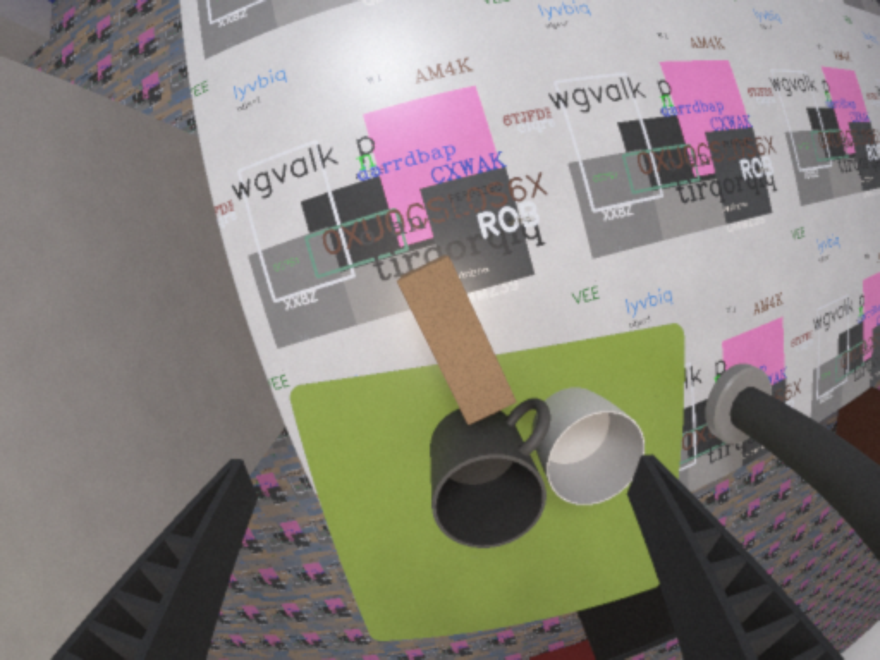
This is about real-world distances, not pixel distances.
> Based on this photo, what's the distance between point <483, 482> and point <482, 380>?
about 0.142 meters
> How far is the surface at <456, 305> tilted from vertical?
about 90°
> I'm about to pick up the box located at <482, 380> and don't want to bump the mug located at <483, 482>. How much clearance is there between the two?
about 0.011 meters
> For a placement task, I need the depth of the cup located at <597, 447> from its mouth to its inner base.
about 0.067 meters
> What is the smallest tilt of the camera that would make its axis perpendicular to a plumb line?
about 79°
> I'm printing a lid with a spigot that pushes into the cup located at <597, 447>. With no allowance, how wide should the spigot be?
about 0.085 meters
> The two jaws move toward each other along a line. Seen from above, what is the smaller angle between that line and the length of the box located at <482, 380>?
about 65°
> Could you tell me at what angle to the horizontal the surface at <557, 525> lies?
about 0°
